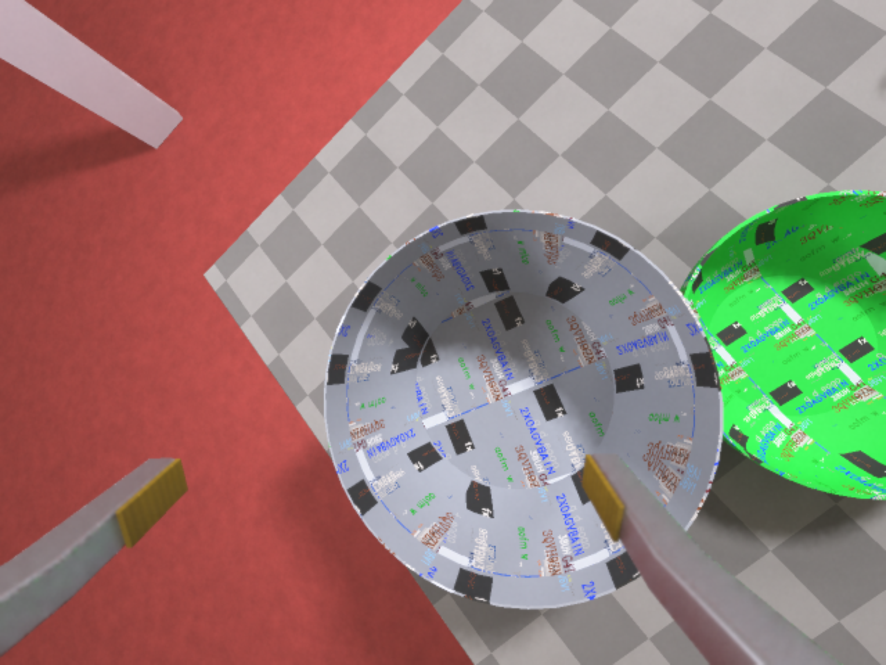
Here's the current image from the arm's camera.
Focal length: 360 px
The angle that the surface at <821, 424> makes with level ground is 30°.
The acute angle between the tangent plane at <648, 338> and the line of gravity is 14°.
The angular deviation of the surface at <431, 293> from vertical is 19°.
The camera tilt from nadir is 15°.
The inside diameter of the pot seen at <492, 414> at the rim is 23.5 cm.
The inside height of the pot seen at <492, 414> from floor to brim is 11.4 cm.
